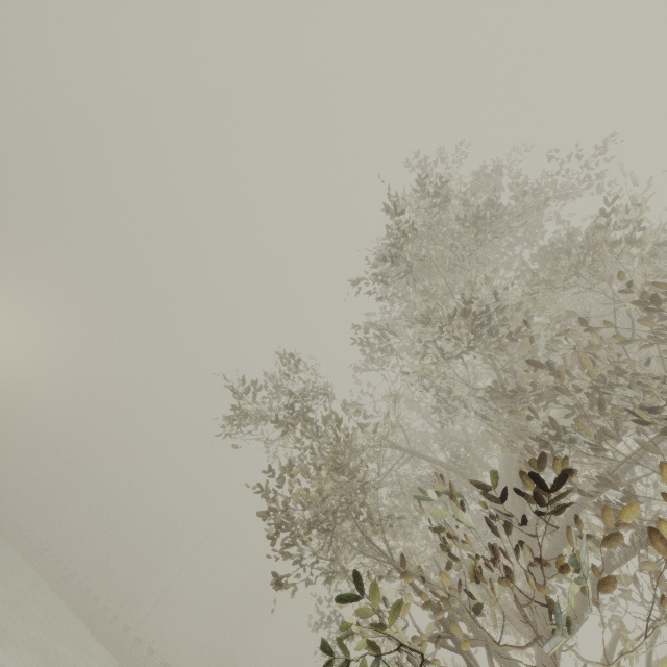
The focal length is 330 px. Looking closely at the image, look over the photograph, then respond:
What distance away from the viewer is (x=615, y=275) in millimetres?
9500

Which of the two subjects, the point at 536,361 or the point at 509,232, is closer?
the point at 536,361

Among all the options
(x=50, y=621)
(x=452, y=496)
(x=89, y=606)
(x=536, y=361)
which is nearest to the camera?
(x=452, y=496)

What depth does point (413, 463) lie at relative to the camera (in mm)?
11297

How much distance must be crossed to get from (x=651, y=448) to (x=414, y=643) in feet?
9.83

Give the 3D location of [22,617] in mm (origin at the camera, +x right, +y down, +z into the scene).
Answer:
(-17534, 16007, 18797)

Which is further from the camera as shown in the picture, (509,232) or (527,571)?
(509,232)

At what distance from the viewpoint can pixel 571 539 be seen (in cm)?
231

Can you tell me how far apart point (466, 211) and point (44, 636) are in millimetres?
29465

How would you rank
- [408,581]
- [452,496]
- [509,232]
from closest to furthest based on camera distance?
[452,496] < [408,581] < [509,232]

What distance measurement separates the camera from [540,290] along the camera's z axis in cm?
558

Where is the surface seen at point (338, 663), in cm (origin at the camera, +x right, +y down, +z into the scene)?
(13, 930, 940)

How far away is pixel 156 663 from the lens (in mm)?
27906

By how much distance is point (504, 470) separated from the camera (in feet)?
26.2

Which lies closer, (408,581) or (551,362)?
(408,581)

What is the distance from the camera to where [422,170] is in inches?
384

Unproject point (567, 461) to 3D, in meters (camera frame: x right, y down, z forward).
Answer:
(1.73, 0.95, 2.47)
